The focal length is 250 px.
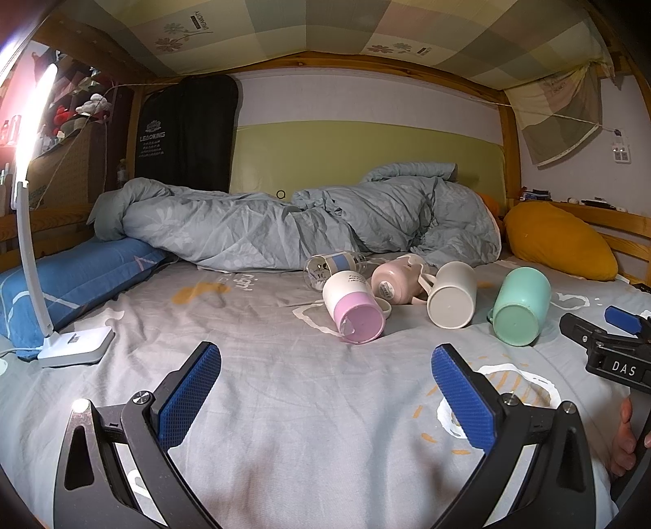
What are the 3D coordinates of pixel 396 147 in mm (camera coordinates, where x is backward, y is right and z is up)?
(-1022, 336, 573)

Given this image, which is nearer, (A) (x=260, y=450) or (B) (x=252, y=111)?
(A) (x=260, y=450)

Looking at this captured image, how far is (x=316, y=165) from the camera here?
3.334 ft

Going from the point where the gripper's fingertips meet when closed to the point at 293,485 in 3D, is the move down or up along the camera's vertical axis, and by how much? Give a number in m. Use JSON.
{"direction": "down", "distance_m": 0.104}

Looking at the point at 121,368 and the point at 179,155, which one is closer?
the point at 121,368

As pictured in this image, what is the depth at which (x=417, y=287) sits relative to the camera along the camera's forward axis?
1.336ft

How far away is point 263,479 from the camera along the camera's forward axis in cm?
12.0

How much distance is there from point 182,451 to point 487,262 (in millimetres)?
842

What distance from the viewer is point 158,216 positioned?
1.852 feet

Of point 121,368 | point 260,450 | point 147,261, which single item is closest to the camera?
point 260,450

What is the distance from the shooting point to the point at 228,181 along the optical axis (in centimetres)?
99.9

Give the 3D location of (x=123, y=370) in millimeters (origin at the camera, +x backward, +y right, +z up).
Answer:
(-195, -224, -110)

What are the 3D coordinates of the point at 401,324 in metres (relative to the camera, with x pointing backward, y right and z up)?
(-0.355, 0.115, -0.078)

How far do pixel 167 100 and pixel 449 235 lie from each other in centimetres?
130.7

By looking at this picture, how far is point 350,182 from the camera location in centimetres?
104.6

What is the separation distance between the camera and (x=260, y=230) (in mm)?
622

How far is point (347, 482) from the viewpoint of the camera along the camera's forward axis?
12.2 cm

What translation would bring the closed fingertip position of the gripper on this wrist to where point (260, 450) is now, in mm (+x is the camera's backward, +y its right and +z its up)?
(-15, -47, -96)

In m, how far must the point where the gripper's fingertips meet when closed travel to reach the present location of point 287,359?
0.16

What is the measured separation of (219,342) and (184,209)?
47.8 cm

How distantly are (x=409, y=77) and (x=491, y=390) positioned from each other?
4.398 ft

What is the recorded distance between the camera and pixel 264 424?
173 millimetres

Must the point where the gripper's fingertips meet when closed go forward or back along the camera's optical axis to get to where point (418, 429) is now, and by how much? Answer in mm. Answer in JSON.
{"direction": "forward", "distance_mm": 33}

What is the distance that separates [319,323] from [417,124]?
1.11 meters

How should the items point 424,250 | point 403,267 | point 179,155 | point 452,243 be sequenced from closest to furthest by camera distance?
point 403,267, point 452,243, point 424,250, point 179,155

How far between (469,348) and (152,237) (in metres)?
0.75

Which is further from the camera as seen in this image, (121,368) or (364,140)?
(364,140)
